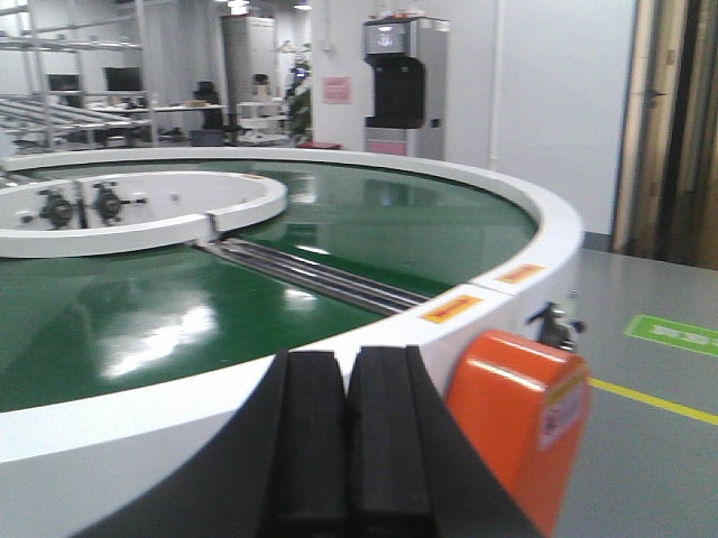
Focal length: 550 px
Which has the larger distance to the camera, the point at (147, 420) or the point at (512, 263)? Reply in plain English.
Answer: The point at (512, 263), by depth.
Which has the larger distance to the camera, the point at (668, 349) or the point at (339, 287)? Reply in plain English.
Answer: The point at (668, 349), by depth.
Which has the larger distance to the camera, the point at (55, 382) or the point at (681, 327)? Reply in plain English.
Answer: The point at (681, 327), by depth.
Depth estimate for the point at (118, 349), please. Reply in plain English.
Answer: It's 21.6 inches away.
